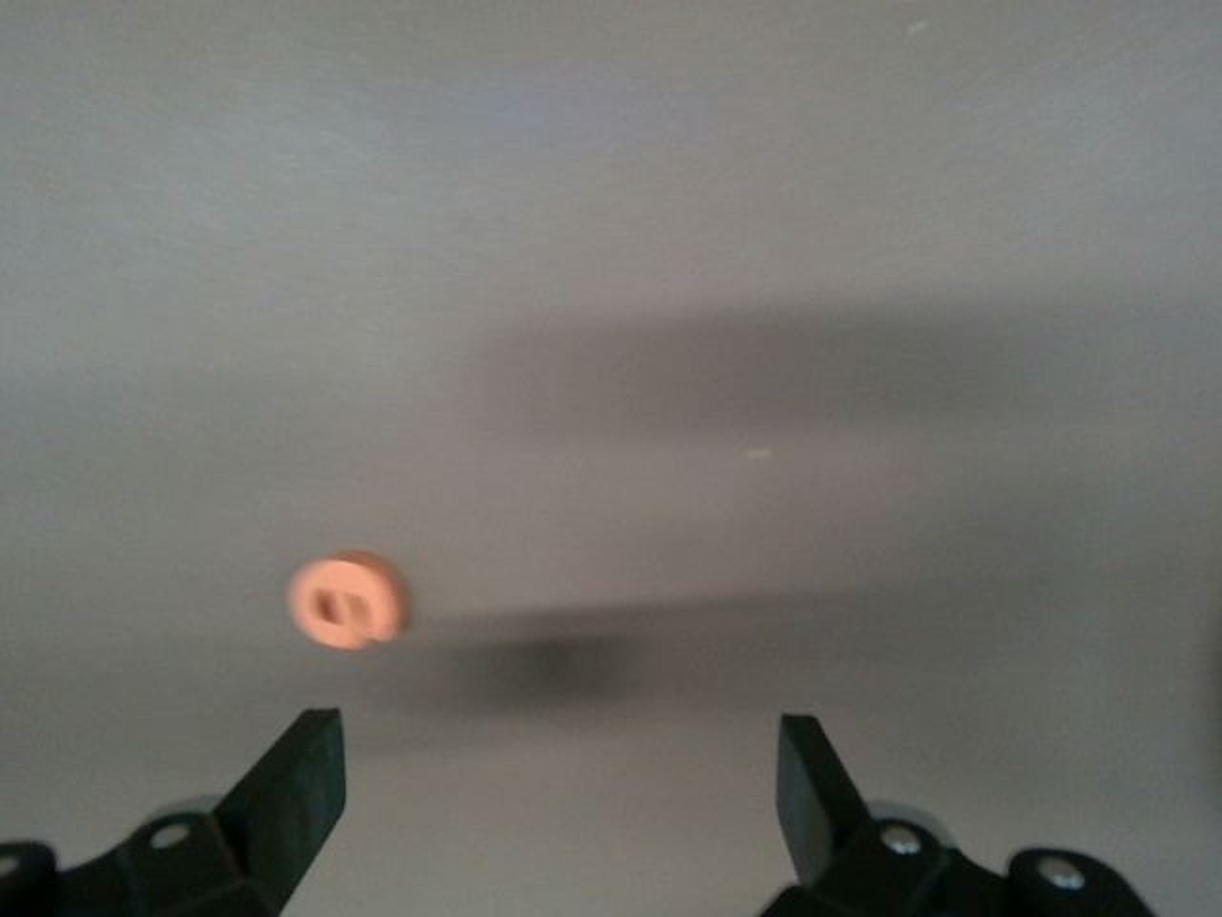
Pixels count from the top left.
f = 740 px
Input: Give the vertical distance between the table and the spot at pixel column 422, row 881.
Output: 0.0 centimeters
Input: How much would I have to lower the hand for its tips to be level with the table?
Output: 4.3 centimeters
